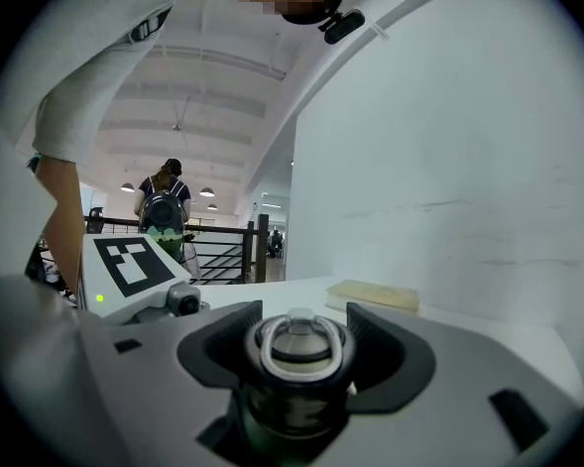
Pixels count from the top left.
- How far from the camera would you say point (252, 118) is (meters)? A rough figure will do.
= 3.0
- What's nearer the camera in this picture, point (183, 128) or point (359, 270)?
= point (359, 270)
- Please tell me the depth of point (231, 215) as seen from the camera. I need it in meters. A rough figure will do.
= 5.1
